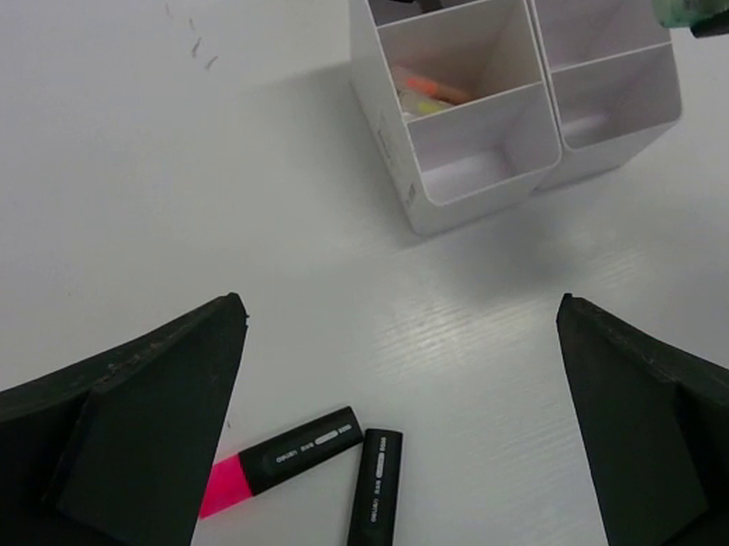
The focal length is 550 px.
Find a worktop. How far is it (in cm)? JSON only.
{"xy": [182, 186], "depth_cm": 38.0}
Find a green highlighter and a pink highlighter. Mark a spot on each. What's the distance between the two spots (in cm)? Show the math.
Green highlighter: pixel (372, 495), depth ~ 33.0 cm
Pink highlighter: pixel (282, 461), depth ~ 32.8 cm
Gap across the image ~ 5.8 cm
Depth gap = 33.0 - 32.8 = 0.2 cm
Distance = sqrt(gap across the image**2 + depth gap**2) = sqrt(5.8**2 + 0.2**2) = 5.8 cm
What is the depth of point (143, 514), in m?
0.096
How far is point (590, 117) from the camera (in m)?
0.434
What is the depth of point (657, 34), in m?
0.367
